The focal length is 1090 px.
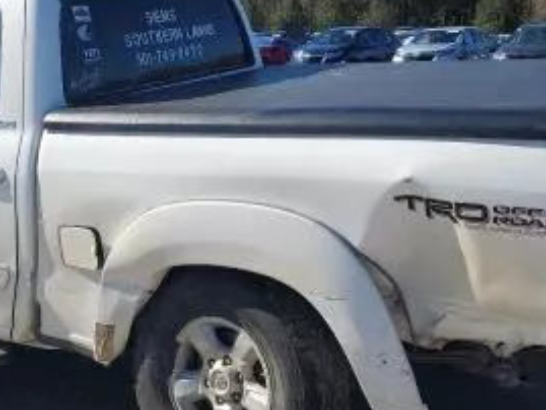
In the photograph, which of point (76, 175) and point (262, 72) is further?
point (262, 72)

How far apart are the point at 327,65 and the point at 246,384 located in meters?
2.33

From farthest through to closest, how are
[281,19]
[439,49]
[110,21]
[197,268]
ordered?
1. [281,19]
2. [439,49]
3. [110,21]
4. [197,268]

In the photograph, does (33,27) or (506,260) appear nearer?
(506,260)

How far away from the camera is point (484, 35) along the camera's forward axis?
38.8 meters

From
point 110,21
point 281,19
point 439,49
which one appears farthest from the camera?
point 281,19

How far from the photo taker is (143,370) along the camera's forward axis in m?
4.03

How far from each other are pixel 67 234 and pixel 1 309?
0.51 metres

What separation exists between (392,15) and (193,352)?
67.2 meters

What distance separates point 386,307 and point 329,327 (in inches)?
9.2

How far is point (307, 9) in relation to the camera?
70.5 meters

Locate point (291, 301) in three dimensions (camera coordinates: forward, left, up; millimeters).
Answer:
(3716, -60, -327)

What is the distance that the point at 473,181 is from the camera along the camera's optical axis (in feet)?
10.7

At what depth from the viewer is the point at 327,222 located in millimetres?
3523

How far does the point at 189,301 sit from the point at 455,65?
1993 millimetres

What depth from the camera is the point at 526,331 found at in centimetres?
334

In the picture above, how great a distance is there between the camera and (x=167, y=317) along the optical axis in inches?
155

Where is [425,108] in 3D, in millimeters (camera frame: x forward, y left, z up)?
(3400, -463, 296)

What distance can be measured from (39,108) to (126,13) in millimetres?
791

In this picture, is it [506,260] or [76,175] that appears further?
[76,175]

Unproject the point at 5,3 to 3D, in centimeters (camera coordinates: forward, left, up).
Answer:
(433, 108, 82)

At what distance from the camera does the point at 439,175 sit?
3306 mm

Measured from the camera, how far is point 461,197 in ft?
10.8
